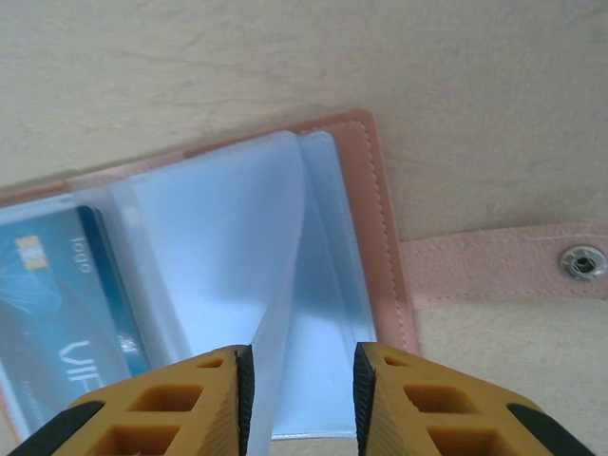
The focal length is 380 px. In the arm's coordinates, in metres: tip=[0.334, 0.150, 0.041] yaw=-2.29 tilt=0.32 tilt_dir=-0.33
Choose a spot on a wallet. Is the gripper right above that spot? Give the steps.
Wallet: pixel (390, 247)
Going straight down, the gripper lands at: (315, 317)
Gap right in the image: about 0.024 m
Gap up in the image: about 0.023 m
Image right, in the arm's axes = (cos(yaw), sin(yaw)) = (cos(-2.29), sin(-2.29)) = (-0.659, -0.752)
Image up, in the arm's axes = (-sin(yaw), cos(yaw)) = (0.752, -0.659)
Move = gap right * image right + gap up * image up = 0.024 * (-0.659, -0.752) + 0.023 * (0.752, -0.659) = (0.001, -0.033) m
Target = tip + move = (0.334, 0.150) + (0.001, -0.033) = (0.335, 0.117) m
Length of the move = sqrt(0.001^2 + (-0.033)^2) = 0.033 m
Lined up (within 0.02 m)? 0.033 >= 0.02, so no
